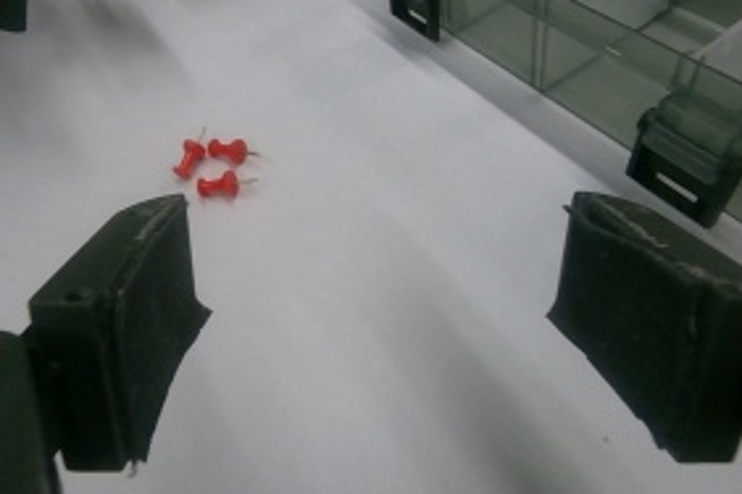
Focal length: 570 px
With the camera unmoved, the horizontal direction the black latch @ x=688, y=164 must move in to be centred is left.
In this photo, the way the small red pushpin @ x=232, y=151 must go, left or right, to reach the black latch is right.
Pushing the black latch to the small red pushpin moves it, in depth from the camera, farther
